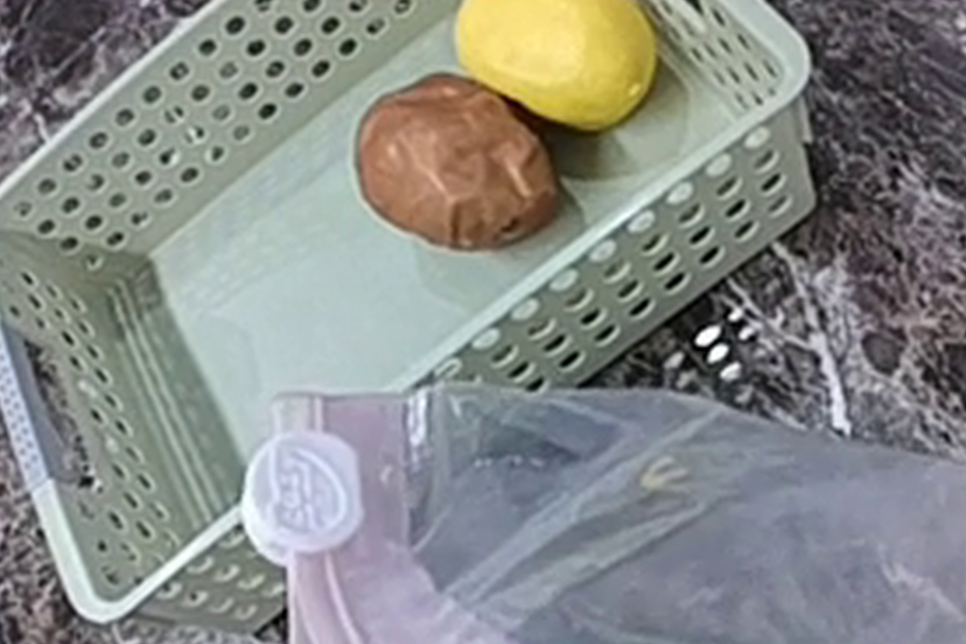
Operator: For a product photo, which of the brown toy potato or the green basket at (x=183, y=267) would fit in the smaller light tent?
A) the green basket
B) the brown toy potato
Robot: B) the brown toy potato
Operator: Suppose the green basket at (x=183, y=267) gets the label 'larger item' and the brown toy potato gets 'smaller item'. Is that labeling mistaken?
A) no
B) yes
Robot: A) no
